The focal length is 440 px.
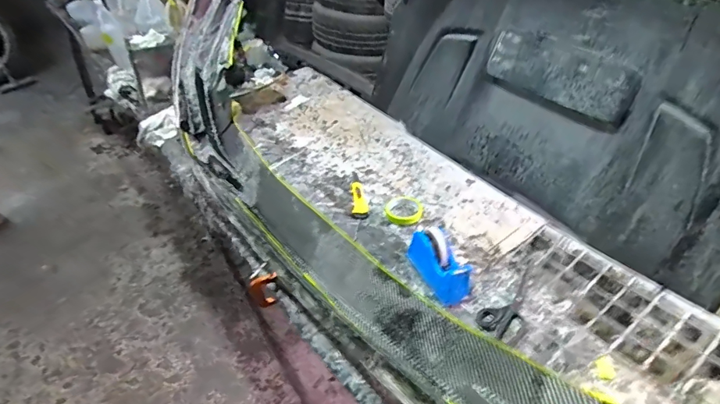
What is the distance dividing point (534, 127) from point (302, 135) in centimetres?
99.7

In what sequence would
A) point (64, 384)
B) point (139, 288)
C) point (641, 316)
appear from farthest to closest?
point (139, 288) > point (64, 384) > point (641, 316)

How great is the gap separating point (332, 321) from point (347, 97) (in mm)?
1033

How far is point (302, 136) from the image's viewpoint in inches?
59.96

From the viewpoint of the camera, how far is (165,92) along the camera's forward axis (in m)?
1.81

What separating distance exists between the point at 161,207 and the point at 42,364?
963mm

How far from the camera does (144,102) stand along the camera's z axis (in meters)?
1.74

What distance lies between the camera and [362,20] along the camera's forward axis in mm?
2735

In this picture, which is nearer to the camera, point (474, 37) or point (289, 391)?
point (289, 391)

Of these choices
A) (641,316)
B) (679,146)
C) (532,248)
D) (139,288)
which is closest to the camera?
(641,316)

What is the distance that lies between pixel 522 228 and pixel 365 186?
0.43m

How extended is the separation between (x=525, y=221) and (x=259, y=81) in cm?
118.8

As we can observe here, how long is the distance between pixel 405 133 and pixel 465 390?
92.4 centimetres

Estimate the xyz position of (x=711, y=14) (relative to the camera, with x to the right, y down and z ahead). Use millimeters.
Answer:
(999, -533, 1258)

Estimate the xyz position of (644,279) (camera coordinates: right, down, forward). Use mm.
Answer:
(601, 164, 935)

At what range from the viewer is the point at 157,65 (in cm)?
167.6

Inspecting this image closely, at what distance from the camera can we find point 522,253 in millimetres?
1020

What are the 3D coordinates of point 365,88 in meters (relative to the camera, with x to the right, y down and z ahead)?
(0.034, -0.654, 2.552)

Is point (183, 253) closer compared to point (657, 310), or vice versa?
point (657, 310)

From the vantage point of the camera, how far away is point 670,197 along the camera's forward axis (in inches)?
58.92

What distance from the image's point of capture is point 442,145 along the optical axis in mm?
2183

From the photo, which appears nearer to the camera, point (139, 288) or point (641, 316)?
point (641, 316)

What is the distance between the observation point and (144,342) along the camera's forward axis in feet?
6.20
